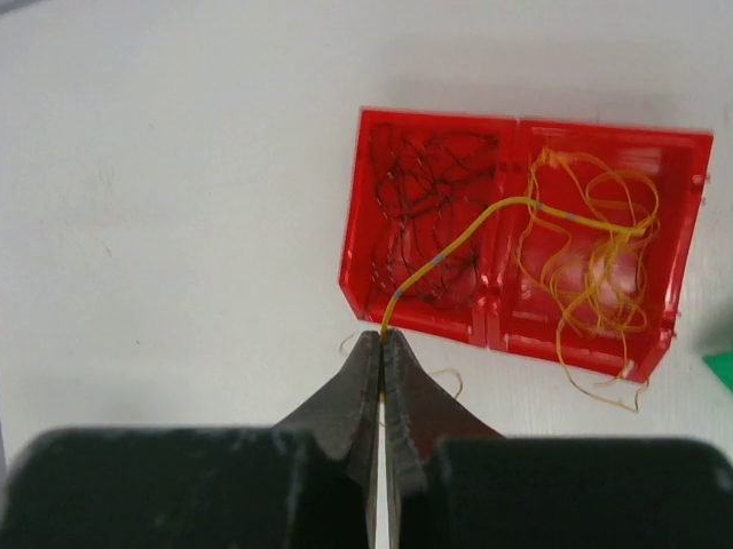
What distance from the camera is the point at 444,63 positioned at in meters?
0.43

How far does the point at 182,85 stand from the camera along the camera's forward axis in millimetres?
551

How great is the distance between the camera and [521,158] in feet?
1.11

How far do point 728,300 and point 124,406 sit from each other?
0.66 metres

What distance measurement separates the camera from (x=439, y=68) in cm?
43.5

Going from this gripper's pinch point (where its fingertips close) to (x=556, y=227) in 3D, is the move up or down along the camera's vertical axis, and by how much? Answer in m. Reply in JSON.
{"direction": "up", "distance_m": 0.058}

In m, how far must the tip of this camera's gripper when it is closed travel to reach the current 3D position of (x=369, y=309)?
0.28

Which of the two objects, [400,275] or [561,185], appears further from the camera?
[400,275]

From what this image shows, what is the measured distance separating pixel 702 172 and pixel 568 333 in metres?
0.15

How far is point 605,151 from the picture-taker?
0.34m

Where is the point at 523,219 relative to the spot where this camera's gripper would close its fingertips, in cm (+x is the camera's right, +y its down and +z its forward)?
(11.5, -6.1, 22.2)

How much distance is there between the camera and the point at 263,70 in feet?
1.66

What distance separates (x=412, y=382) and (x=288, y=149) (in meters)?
0.44

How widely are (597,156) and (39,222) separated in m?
0.68

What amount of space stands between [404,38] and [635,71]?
0.643 feet

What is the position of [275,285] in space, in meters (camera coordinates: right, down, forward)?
(-0.095, 0.012, 0.524)

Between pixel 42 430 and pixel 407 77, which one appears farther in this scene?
pixel 42 430

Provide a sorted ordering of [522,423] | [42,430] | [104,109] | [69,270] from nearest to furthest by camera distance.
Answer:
1. [522,423]
2. [104,109]
3. [69,270]
4. [42,430]

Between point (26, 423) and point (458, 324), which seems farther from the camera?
point (26, 423)

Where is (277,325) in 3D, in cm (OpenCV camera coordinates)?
(-9.3, 5.4, 52.6)

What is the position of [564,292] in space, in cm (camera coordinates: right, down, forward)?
(16.3, 1.5, 40.1)

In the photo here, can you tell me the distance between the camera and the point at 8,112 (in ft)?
2.21

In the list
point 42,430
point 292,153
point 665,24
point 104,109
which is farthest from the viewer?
point 42,430

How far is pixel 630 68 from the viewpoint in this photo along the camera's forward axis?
374 millimetres

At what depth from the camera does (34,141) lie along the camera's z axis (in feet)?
2.15

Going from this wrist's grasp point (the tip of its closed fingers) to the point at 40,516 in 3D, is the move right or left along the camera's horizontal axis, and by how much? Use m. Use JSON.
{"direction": "left", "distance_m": 0.025}

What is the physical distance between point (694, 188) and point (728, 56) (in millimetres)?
131
